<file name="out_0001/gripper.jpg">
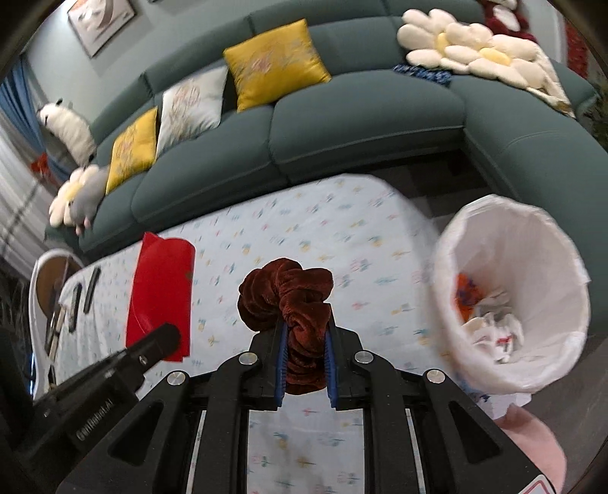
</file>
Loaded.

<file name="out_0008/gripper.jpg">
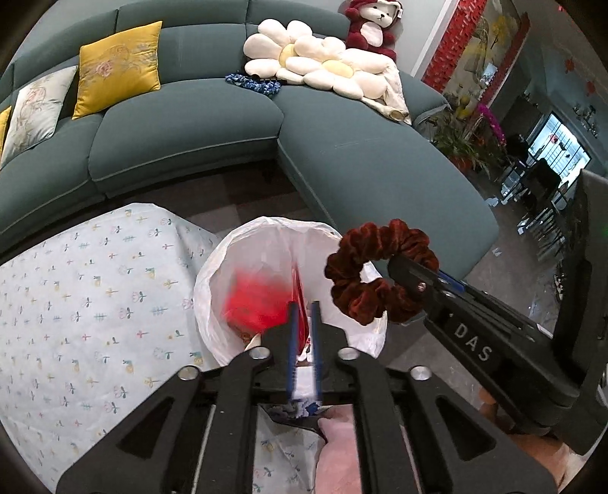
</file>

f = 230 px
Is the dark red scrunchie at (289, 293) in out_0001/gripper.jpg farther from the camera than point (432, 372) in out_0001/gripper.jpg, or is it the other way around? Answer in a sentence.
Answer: It would be the dark red scrunchie at (289, 293) in out_0001/gripper.jpg.
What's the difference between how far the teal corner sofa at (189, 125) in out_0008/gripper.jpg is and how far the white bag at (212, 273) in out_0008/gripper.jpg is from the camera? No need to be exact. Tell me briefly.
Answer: About 33 cm.
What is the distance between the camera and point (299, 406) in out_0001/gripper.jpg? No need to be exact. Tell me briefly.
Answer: Maybe 22 cm.
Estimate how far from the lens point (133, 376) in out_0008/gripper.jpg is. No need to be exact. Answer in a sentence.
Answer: Point (133, 376) in out_0008/gripper.jpg sits about 19 cm away.
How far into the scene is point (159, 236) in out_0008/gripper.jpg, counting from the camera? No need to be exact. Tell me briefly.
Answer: Maybe 31 cm.
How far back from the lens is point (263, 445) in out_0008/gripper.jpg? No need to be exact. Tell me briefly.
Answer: Looks like 19 cm.
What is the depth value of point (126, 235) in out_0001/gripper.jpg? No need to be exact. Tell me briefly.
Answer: Roughly 93 cm.
